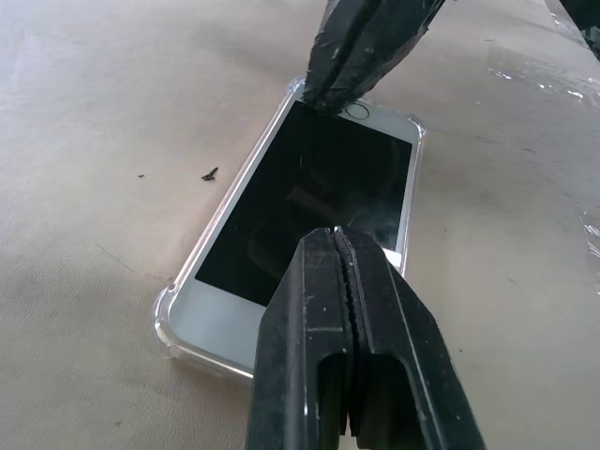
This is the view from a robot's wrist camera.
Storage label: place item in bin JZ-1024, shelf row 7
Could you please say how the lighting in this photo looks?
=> Bright, soft and slightly hazy.
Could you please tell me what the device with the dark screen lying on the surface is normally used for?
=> It is normally used for making calls, sending messages and running apps.
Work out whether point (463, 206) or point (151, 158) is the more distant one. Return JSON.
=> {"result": "point (463, 206)"}
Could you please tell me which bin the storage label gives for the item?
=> Bin JZ-1024
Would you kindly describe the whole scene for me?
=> A white smartphone with a dark screen, in a clear case, lies on a pale beige surface. A black gripper jaw reaches in from the bottom of the view, and another dark, worn-looking jaw touches the phone near its top end. A few small dark specks and some shiny, clear tape-like patches are also on the surface.
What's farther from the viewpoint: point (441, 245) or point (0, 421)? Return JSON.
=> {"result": "point (441, 245)"}
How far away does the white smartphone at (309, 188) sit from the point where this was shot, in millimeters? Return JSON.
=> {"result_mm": 124}
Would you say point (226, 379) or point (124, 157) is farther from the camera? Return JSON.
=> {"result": "point (124, 157)"}
